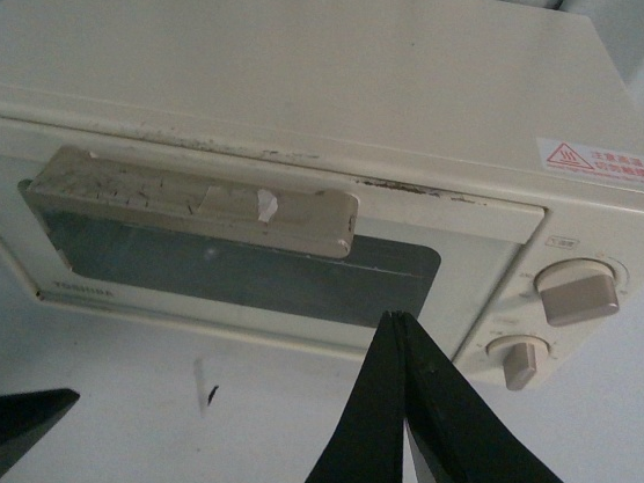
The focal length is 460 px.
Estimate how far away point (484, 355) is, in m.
0.289
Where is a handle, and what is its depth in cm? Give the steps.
Location: (191, 207)
Edge pixels: (34, 178), (355, 225)
Size in the image = sqrt((355 - 34)**2 + (225 - 178)**2) = 324 px
True size ~ 13.5 cm
Depth = focal length * true size / size in the image = 460 * 13.5 / 324 = 19.2 cm
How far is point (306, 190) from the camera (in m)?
0.201
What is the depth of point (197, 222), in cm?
18.5
